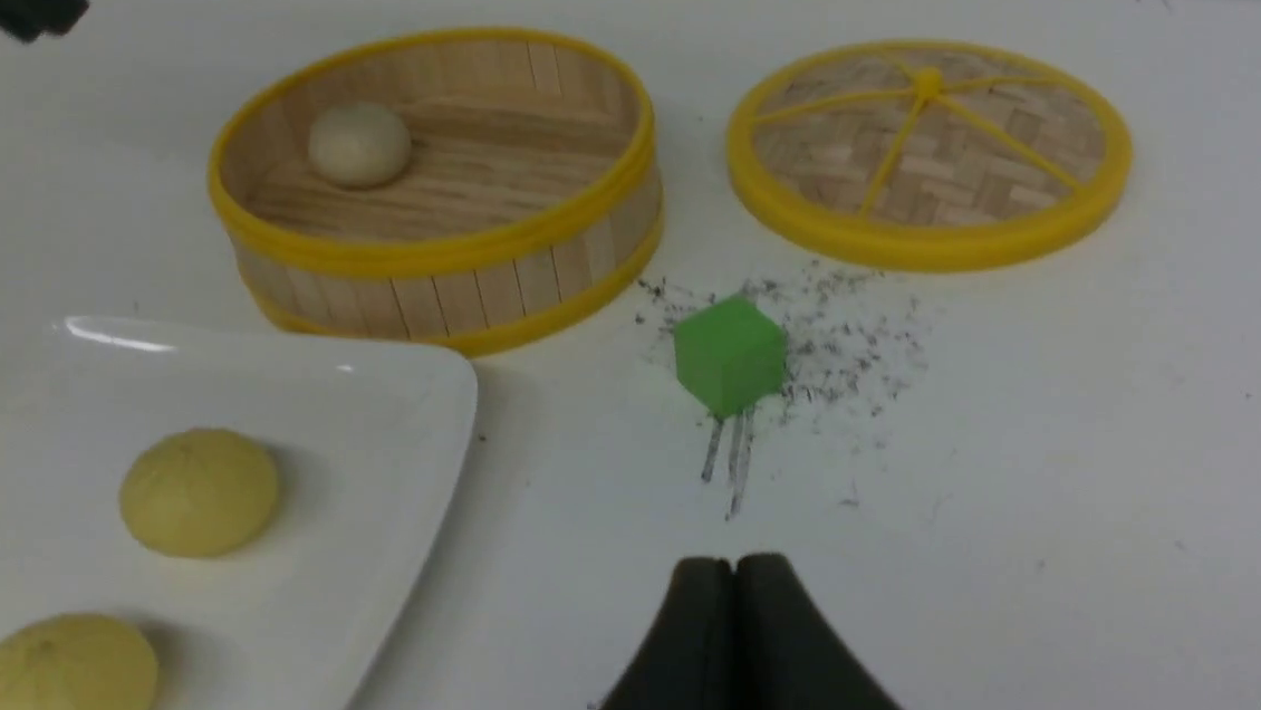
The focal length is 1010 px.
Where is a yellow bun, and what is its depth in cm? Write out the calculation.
Location: (199, 500)
Opposite edges: (199, 429), (199, 557)
Size in the image = 557 - 429 = 128 px
Real size: about 5.0 cm
Depth = focal length * real size / size in the image = 1010 * 5.0 / 128 = 39.5 cm
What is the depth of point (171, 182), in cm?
61.1
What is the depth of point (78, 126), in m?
0.668
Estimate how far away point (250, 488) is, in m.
0.387
